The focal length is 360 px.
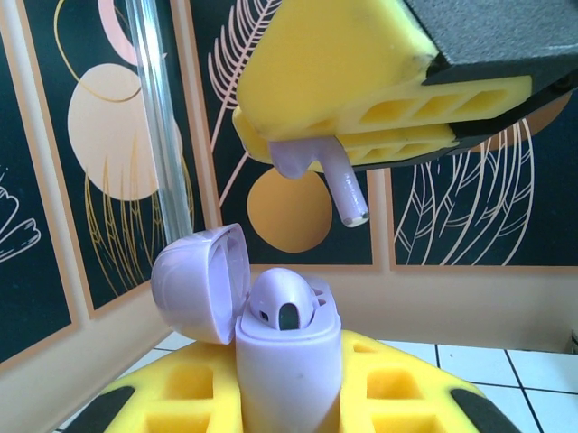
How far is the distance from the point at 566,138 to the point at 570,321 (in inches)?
11.75

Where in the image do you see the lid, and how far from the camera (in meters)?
[203, 284], 0.067 meters

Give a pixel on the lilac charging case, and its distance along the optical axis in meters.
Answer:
(287,361), 0.060 meters

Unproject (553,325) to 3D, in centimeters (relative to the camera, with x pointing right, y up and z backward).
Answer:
(44.6, -17.9, -59.2)

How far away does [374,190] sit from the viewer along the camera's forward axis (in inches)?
25.34

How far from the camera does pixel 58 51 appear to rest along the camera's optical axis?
1.792 ft

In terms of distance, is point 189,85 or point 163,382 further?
point 189,85

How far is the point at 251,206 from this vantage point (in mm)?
731

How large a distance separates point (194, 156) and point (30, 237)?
339 millimetres

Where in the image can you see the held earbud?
(312, 159)

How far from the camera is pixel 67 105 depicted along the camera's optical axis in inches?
21.90

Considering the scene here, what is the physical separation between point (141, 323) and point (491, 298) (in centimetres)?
64.4

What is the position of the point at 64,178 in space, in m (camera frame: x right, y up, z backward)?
(-0.345, 0.063, -0.548)

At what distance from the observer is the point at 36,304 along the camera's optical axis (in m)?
0.500

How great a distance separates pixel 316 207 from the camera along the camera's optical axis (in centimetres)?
68.7

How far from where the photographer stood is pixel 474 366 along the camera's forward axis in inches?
20.51

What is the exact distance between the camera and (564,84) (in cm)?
9.1

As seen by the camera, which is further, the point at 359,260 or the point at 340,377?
the point at 359,260

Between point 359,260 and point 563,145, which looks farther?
point 359,260

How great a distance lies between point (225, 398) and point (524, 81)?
0.084 meters
